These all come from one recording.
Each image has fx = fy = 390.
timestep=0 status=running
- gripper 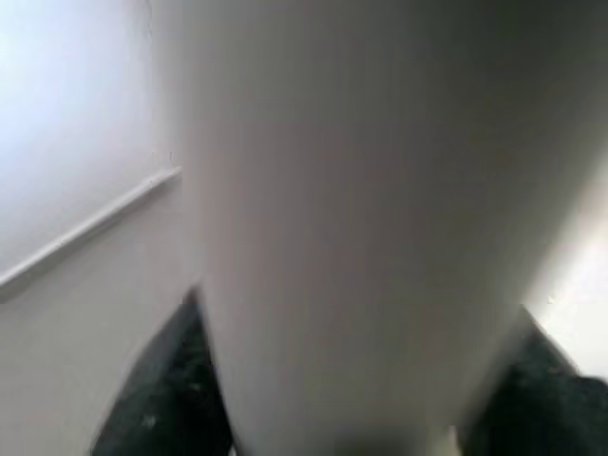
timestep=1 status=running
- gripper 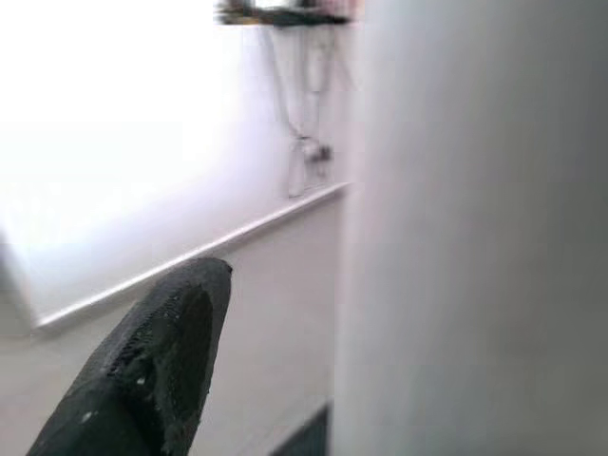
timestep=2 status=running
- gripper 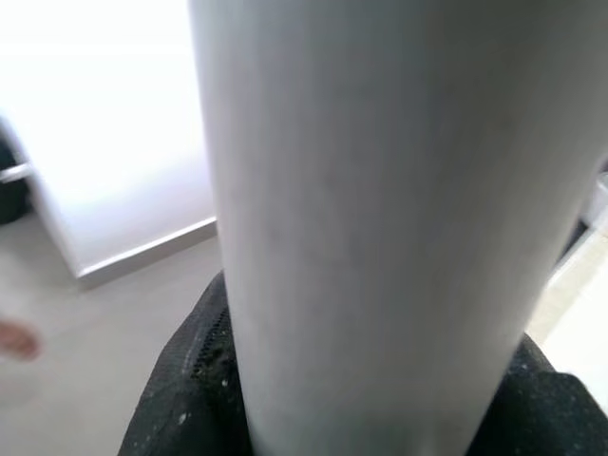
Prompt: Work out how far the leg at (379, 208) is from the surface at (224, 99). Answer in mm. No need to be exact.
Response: 24 mm

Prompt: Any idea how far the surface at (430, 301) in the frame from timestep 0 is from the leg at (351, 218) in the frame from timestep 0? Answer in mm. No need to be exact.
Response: 22 mm

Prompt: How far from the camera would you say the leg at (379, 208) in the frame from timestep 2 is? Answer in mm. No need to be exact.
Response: 47 mm

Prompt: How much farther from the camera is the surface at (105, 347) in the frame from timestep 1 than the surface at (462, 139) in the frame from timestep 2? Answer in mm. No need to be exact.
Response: 25 mm

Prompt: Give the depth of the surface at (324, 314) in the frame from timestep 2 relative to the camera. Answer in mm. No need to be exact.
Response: 54 mm

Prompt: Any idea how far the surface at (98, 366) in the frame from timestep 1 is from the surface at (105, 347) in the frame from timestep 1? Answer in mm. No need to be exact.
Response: 5 mm

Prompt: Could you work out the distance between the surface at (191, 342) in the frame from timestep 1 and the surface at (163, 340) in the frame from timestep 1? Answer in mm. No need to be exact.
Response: 8 mm

